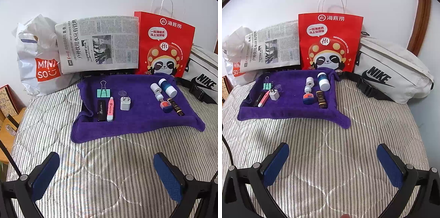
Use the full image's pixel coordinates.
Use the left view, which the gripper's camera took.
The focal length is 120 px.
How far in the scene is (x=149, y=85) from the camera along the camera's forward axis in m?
0.408

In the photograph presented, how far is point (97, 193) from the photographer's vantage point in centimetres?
18.8

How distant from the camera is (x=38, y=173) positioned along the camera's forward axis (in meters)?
0.061

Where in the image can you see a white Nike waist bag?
[215, 74]

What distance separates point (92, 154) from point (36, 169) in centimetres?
19.6

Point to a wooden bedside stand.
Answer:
[6, 144]

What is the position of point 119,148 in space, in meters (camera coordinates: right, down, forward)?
(0.025, 0.094, 0.259)

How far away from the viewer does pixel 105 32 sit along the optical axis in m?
0.313

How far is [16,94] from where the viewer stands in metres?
0.545

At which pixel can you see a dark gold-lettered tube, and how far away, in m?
[176,106], 0.326 m

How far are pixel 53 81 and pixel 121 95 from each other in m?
0.236

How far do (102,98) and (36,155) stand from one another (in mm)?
262

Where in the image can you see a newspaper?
(99, 45)

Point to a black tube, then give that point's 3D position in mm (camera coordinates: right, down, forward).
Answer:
(101, 110), at (-21, 4, 320)

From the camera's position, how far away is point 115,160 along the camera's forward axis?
240 mm

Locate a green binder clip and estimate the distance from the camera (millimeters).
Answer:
(104,92), 366 millimeters

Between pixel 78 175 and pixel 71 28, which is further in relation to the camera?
pixel 71 28

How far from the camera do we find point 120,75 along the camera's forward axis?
40.2cm

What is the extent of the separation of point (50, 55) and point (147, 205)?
0.443m

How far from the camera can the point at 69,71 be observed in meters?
0.298

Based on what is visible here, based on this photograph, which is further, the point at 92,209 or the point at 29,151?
the point at 29,151

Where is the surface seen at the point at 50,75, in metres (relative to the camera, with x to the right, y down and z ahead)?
(-0.190, -0.113, 0.332)

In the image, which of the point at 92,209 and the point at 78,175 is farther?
the point at 78,175
